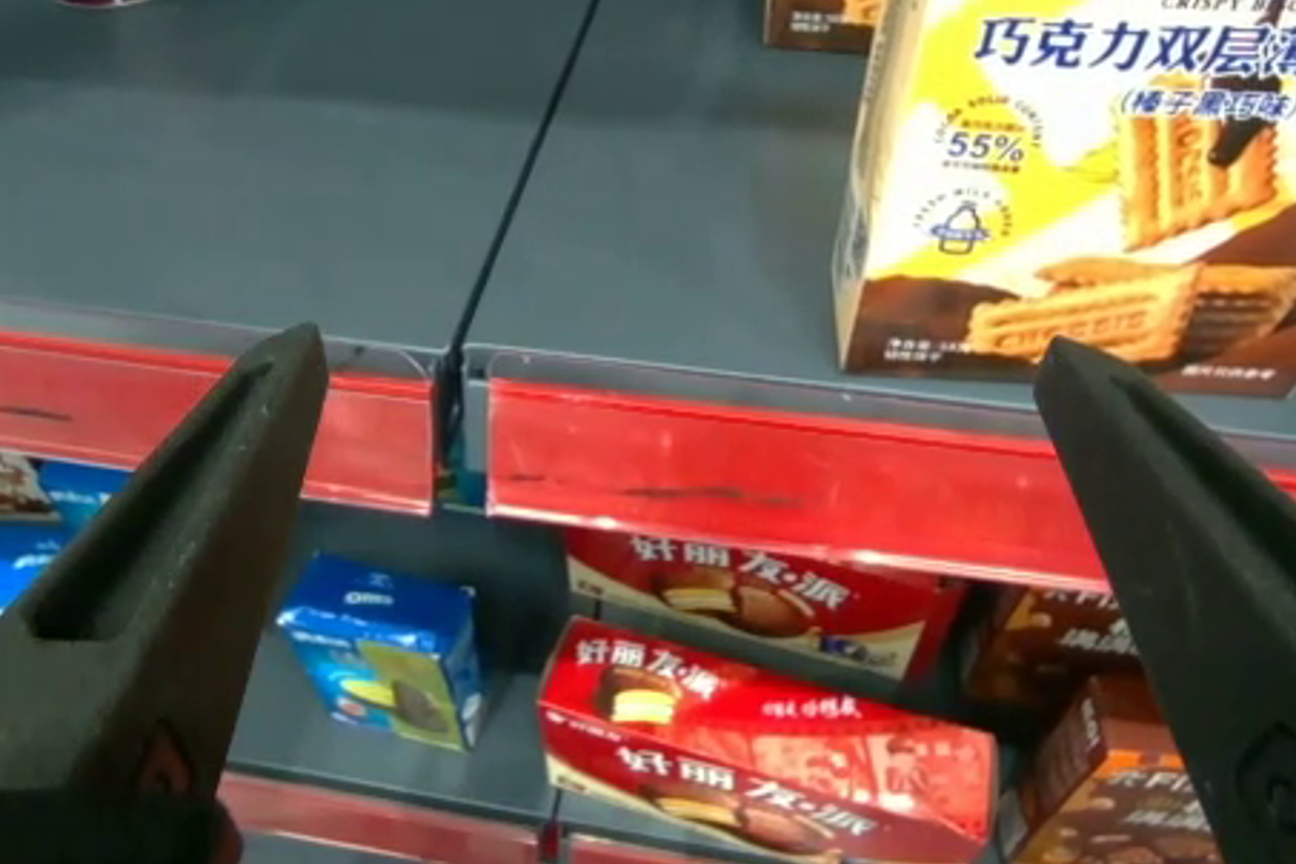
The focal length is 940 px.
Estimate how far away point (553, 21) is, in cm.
39.0
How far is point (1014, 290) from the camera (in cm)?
23.0
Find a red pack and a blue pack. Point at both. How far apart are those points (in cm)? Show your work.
Red pack: at (771, 733), depth ≈ 50.4 cm
Blue pack: at (384, 659), depth ≈ 54.7 cm
Difference in the image plane ≈ 22.1 cm
Depth difference = 54.7 − 50.4 = 4.3 cm
Distance = √(difference in the image plane² + depth difference²) = √(22.1² + 4.3²) = 22.5 cm
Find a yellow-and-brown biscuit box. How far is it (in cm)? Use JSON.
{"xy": [1145, 133], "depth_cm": 19.5}
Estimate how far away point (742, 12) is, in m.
0.39
